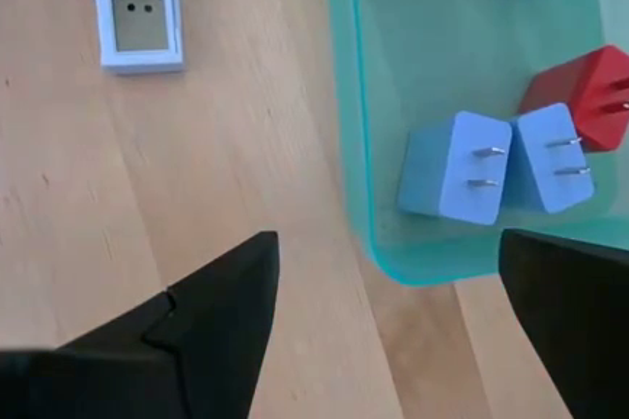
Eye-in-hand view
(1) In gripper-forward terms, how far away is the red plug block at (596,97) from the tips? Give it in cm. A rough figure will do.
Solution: around 12 cm
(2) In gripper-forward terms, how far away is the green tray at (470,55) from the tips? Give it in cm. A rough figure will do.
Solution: around 18 cm
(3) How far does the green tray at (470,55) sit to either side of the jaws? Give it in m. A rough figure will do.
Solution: 0.05 m right
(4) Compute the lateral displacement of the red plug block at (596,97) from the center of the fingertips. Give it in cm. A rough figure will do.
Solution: 10 cm right
